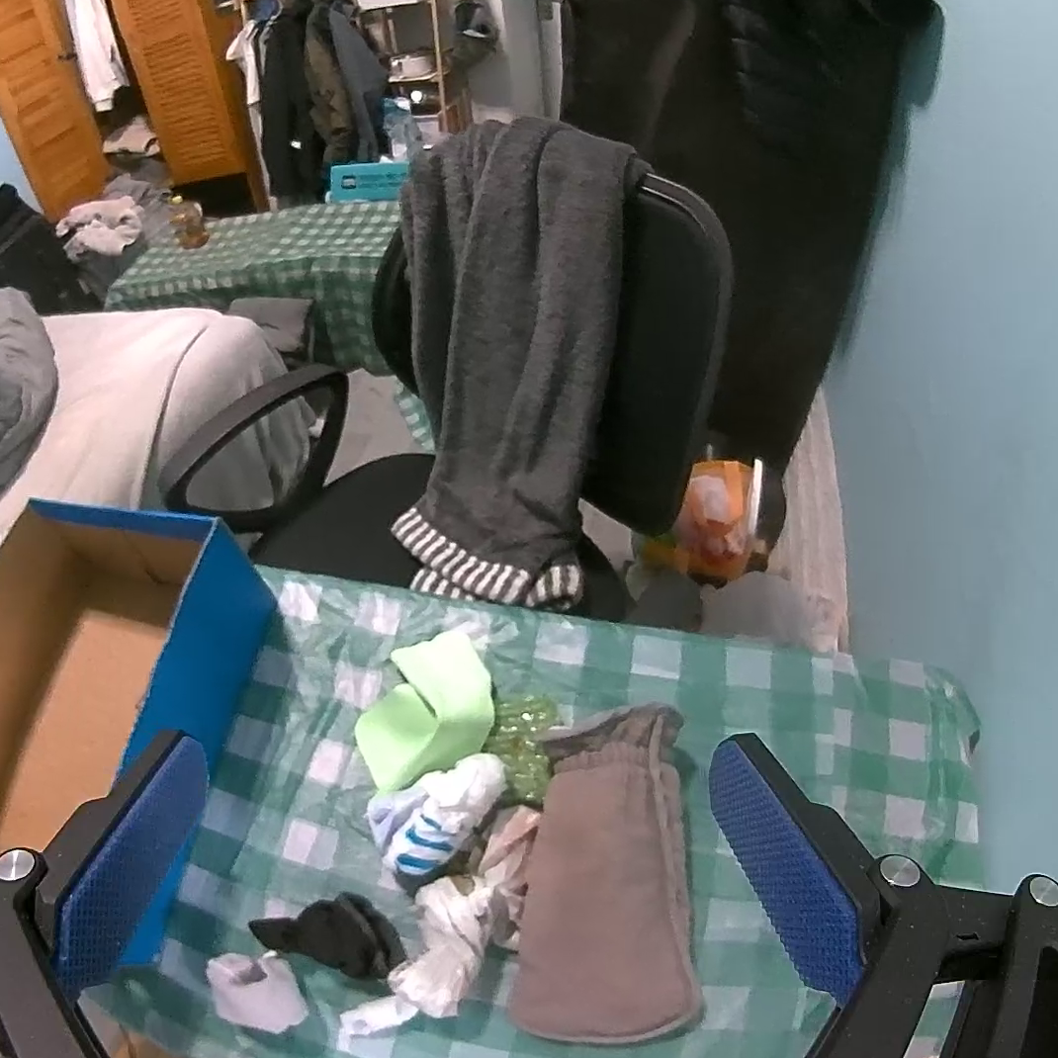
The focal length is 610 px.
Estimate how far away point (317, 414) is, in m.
1.624
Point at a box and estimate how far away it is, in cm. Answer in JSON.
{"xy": [106, 630], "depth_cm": 48.2}
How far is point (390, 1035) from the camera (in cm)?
29.4
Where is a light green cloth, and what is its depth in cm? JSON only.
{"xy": [435, 720], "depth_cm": 38.9}
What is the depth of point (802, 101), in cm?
54.0
